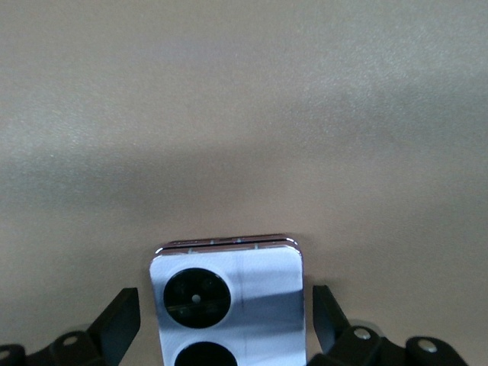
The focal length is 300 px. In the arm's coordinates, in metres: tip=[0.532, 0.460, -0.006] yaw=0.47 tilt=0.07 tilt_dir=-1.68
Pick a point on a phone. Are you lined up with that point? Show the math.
Phone: at (229, 293)
Going straight down, the gripper lands at: (226, 291)
Offset right in the image ~ 0.005 m
Offset up in the image ~ 0.013 m
Image right, in the arm's axes = (cos(yaw), sin(yaw)) = (cos(0.47), sin(0.47)) = (0.892, 0.453)
Image up, in the arm's axes = (-sin(yaw), cos(yaw)) = (-0.453, 0.892)
Move = offset right * image right + offset up * image up = 0.005 * (0.892, 0.453) + 0.013 * (-0.453, 0.892) = (-0.001, 0.014) m
Target = tip + move = (0.532, 0.460) + (-0.001, 0.014) = (0.531, 0.474) m
Length of the move = sqrt((-0.001)**2 + 0.014**2) = 0.014 m
Lined up (within 0.02 m)? 0.014 < 0.02, so yes
